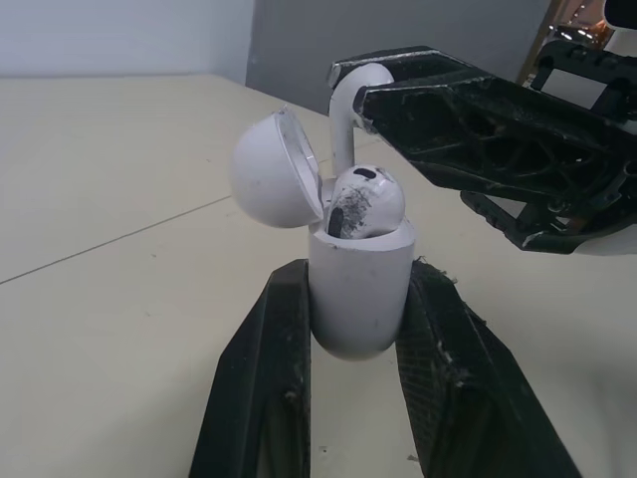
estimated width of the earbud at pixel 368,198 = 14 millimetres.
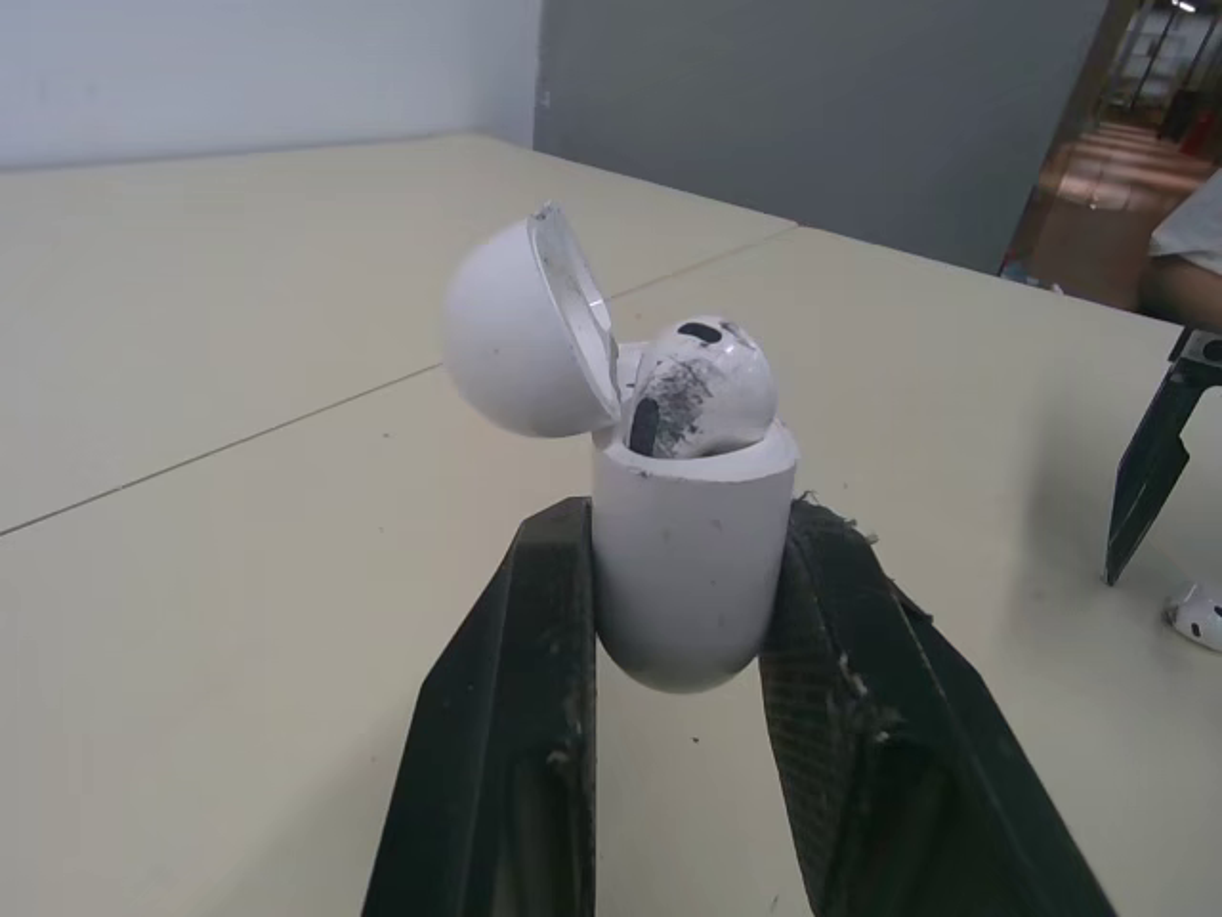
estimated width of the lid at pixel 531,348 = 16 millimetres.
